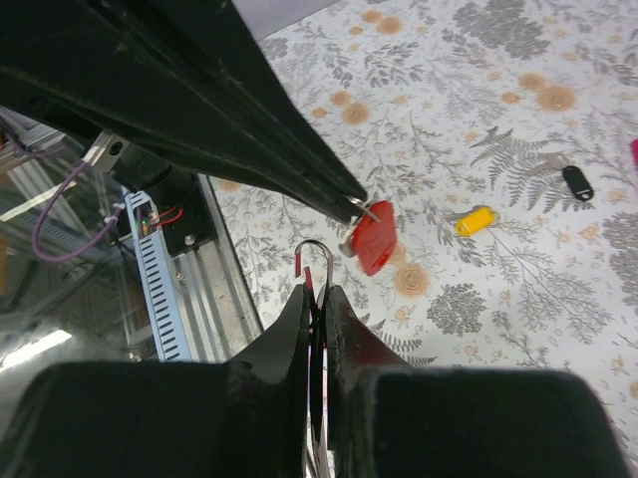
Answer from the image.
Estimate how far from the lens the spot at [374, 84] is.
57.9 centimetres.
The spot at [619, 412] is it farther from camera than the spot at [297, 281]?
Nope.
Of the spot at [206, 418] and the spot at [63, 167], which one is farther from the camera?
The spot at [63, 167].
